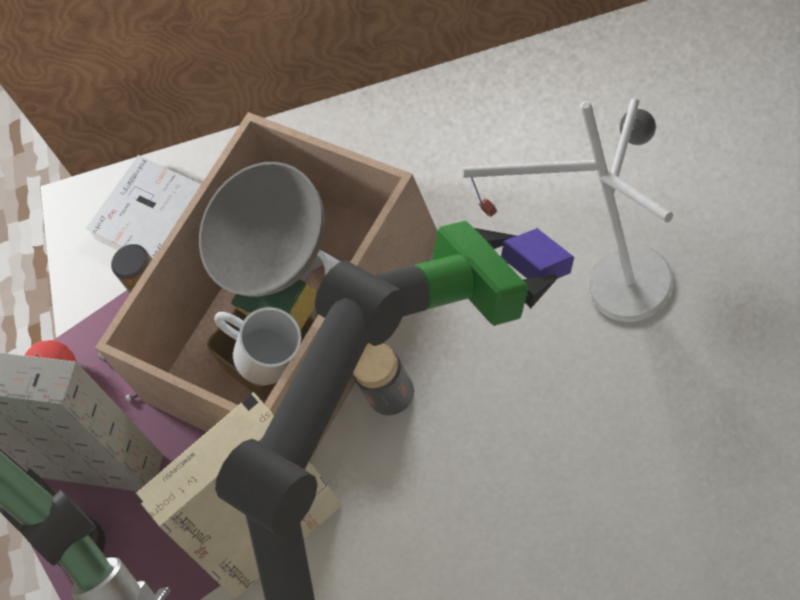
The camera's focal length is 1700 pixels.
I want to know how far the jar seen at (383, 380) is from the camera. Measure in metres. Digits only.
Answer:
2.1
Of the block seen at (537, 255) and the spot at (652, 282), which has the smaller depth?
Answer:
block seen at (537, 255)
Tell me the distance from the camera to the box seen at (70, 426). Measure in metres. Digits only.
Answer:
2.1
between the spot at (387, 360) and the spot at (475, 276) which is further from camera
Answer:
spot at (387, 360)
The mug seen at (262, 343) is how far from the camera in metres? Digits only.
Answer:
2.2
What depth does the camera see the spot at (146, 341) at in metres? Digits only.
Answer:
2.2
